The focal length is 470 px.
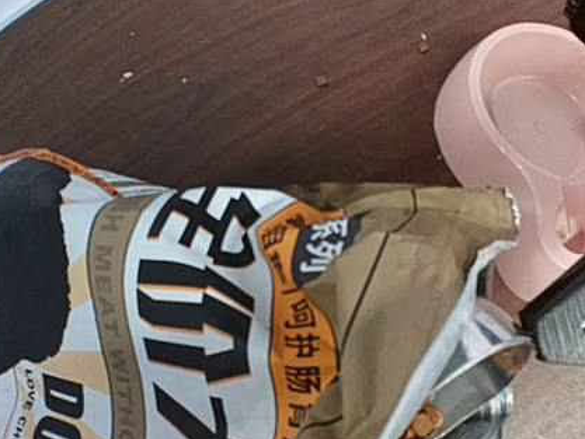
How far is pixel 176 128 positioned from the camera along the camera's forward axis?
360 mm

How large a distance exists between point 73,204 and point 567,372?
319 mm

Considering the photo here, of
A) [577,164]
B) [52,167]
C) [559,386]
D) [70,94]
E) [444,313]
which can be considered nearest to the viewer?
[444,313]

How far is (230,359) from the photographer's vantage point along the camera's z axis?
168 mm

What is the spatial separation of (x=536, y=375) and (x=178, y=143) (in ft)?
1.02

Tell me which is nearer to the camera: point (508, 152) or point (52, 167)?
point (52, 167)

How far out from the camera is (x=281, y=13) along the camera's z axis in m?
0.39

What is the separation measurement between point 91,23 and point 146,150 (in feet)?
0.56

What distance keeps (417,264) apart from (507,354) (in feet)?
0.14

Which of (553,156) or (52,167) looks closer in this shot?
(52,167)

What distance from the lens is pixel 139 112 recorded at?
1.210 feet

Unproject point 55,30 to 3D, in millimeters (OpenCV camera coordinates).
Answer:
(-239, -194, 414)

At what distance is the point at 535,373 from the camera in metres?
0.28

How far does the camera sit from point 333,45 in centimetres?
37.0

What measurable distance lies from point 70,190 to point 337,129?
0.663 feet

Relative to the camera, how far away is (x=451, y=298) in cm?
10.8

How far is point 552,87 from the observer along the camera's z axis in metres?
0.33

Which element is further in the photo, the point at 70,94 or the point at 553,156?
the point at 70,94

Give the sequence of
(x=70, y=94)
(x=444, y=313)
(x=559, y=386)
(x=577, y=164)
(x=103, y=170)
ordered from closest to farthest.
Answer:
(x=444, y=313), (x=559, y=386), (x=577, y=164), (x=103, y=170), (x=70, y=94)

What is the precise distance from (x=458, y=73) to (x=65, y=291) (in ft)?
0.93

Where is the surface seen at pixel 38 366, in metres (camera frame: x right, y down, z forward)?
(-0.124, 0.069, 0.199)

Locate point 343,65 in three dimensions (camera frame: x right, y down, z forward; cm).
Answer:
(3.9, -12.3, 36.3)

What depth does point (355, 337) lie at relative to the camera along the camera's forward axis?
0.10 meters
